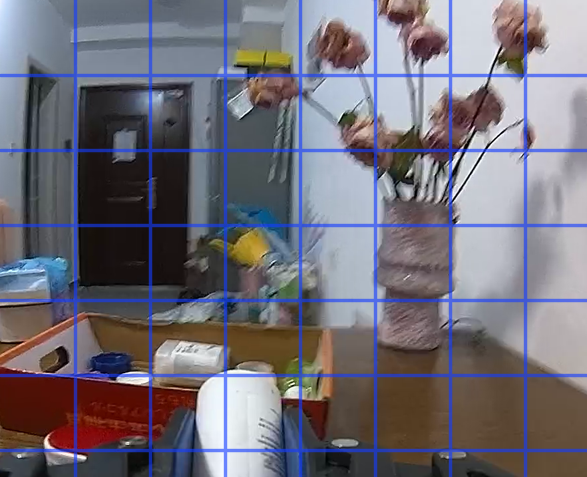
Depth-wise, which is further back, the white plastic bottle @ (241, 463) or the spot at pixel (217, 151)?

the spot at pixel (217, 151)

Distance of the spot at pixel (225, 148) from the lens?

324.5 cm

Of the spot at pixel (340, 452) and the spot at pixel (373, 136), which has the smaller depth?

the spot at pixel (340, 452)

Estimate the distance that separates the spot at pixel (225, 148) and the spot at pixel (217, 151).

6.1 cm

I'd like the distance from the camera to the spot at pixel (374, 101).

163.0 cm

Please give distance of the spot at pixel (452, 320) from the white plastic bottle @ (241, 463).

99.9 cm

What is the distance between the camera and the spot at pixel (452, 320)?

103.2 cm

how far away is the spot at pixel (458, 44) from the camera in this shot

102.1 cm

